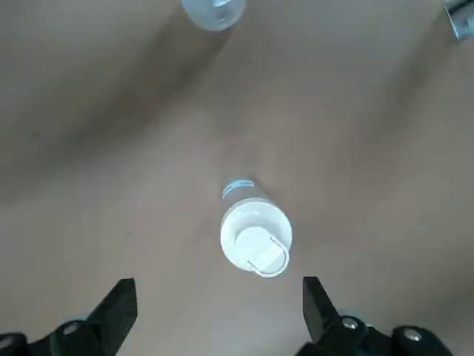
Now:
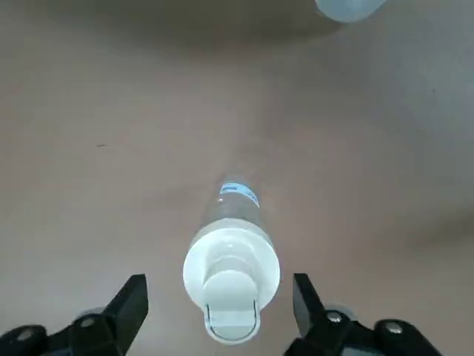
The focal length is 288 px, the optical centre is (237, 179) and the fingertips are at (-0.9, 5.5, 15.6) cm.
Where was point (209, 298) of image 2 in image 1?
[247, 255]
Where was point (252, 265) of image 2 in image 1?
[262, 222]
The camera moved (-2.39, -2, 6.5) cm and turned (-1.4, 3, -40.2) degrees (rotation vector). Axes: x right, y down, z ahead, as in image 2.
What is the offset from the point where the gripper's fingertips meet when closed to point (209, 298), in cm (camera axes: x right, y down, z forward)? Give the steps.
In image 1: (247, 255)
Lens distortion: small
Without the rotation = (247, 255) rotated by (1.4, -3, 40.2) degrees = (184, 232)
Shift in y = 232 - 298 = -66 px
Pixels from centre = 232 - 179 = 53 px
Depth = (focal length * move down - pixels from centre * move ahead) / shift = (288 * (-2) - 53 * 6.5) / (-66) = (-576 - 344.5) / (-66) = -920.5 / (-66) = 13.9 cm
Right of the camera = (x - centre x) * depth / focal length = (209 - 237) * 13.9 / 288 = -1.4 cm
Down from the camera = (y - centre y) * depth / focal length = (298 - 179) * 13.9 / 288 = 5.7 cm
From the fingertips = (right, down, depth) - fingertips = (-1.4, 5.7, 13.9) - (-0.9, 5.5, 15.6) = (-0.5, 0.2, -1.7) cm
Would the fingertips close on that exact spot? yes
